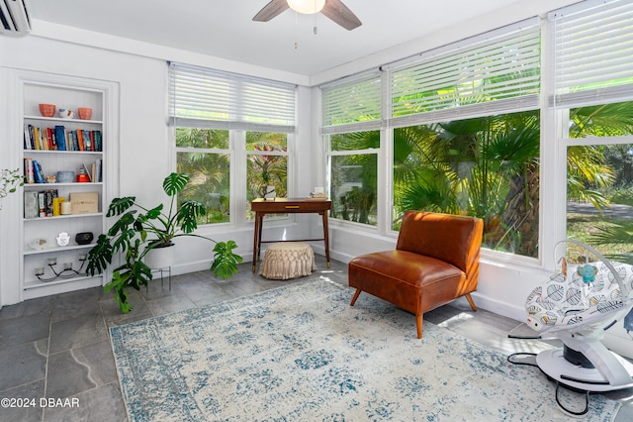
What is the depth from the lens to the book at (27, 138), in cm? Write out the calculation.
Edge pixels: (26, 124), (27, 149)
Real size parallel to the image plane ≈ 23.0 cm
Size in the image = √((27 − 26)² + (149 − 124)²) = 25 px
Focal length ≈ 350 px
Depth = focal length × real size / size in the image = 350 × 23.0 / 25 = 322.0 cm
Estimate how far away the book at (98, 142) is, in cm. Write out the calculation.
Edge pixels: (97, 130), (97, 151)
Real size parallel to the image plane ≈ 22.0 cm
Size in the image = 151 − 130 = 21 px
Depth = focal length × real size / size in the image = 350 × 22.0 / 21 = 366.7 cm
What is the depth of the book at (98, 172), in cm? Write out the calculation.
Edge pixels: (98, 159), (98, 182)
Real size parallel to the image plane ≈ 24.0 cm
Size in the image = 182 − 159 = 23 px
Depth = focal length × real size / size in the image = 350 × 24.0 / 23 = 365.2 cm
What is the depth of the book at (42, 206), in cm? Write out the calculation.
Edge pixels: (41, 192), (42, 217)
Real size parallel to the image plane ≈ 23.8 cm
Size in the image = √((42 − 41)² + (217 − 192)²) = 25 px
Depth = focal length × real size / size in the image = 350 × 23.8 / 25 = 333.2 cm
